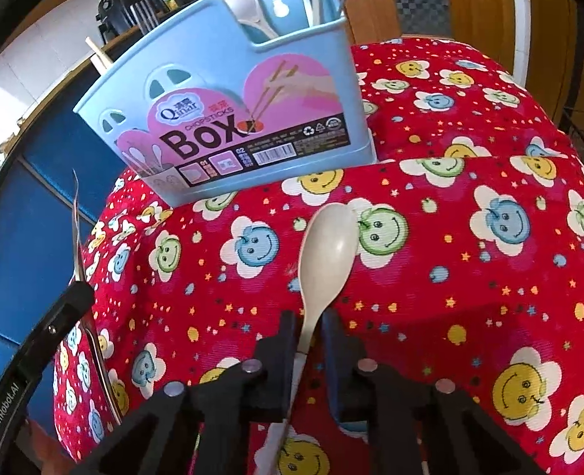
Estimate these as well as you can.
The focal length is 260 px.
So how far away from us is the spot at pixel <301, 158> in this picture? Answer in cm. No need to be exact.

16 cm

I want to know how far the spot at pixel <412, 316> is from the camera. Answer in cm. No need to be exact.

10 cm

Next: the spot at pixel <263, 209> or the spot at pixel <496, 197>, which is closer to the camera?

the spot at pixel <496, 197>

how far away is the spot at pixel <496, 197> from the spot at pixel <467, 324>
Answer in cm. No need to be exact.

7 cm

